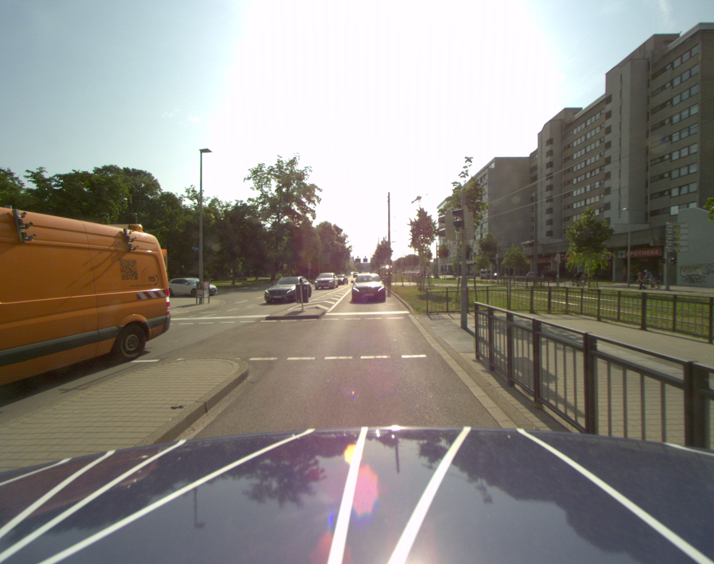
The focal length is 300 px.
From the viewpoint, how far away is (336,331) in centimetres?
858

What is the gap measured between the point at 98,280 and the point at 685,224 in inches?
1642

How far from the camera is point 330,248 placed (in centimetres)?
5921

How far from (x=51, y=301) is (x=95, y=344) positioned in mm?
1001

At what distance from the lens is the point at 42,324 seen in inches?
171

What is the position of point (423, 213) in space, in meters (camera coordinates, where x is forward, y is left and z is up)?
(21.96, -4.86, 5.01)

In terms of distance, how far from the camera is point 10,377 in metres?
3.97

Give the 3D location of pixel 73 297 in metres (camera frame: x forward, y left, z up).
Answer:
(4.81, 4.37, -0.23)

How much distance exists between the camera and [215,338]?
8.24 metres

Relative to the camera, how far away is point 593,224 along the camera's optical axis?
21046mm

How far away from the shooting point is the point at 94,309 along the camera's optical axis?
5.14 metres

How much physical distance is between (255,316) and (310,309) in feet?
8.43

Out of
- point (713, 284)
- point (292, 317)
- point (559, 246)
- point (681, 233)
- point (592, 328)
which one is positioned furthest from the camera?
point (559, 246)

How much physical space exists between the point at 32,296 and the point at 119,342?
1.64 meters

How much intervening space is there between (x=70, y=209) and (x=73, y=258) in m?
18.1

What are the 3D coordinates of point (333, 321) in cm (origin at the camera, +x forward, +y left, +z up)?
(1036, 81, -135)

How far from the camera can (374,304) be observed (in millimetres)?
15140

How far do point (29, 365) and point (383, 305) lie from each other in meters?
12.0

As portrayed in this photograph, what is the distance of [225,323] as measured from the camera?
1092 centimetres

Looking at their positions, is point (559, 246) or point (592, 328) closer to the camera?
point (592, 328)

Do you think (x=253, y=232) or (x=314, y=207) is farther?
(x=314, y=207)

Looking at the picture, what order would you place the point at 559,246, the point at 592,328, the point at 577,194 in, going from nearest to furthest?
the point at 592,328 < the point at 559,246 < the point at 577,194

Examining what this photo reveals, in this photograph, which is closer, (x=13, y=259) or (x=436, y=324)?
(x=13, y=259)
